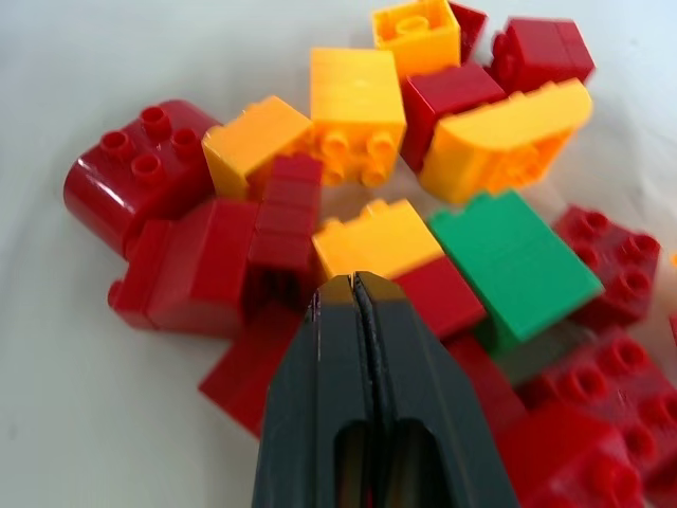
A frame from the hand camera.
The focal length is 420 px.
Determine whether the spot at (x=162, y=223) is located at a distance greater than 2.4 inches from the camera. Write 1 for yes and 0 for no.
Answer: 1
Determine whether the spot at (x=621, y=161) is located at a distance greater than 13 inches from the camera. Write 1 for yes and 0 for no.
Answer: 0
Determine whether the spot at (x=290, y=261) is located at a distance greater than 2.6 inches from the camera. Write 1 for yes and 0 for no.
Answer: 1
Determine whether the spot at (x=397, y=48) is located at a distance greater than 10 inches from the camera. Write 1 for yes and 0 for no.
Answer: 0
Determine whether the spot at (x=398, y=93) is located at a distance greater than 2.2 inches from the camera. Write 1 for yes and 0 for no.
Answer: 1
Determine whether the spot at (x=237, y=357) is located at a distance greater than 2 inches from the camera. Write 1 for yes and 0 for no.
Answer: 1
